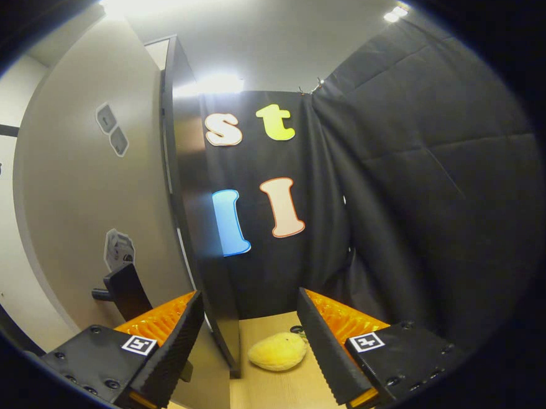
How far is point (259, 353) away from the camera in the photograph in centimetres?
42.6

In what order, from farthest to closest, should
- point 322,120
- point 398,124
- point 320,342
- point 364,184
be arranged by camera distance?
1. point 322,120
2. point 364,184
3. point 398,124
4. point 320,342

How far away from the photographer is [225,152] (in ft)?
2.982

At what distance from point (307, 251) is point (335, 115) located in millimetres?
842

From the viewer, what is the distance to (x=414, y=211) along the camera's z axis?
1.957 feet

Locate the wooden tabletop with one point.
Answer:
(272, 396)

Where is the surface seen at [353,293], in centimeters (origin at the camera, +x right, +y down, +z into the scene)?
(45.4, 53.4, 90.8)

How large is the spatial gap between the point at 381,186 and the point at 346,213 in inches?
11.81

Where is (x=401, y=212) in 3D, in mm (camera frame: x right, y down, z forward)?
(511, 31, 660)

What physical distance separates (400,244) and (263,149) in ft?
2.719

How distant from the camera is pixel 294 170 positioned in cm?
103.0

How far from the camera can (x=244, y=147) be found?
95.4 cm

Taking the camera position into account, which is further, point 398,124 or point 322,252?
point 322,252

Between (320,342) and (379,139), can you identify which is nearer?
(320,342)

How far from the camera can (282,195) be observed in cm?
98.4

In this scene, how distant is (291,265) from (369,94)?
1011 millimetres

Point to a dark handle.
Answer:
(123, 292)

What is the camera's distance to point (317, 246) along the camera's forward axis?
99.2 centimetres

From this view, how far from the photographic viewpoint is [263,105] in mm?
1044
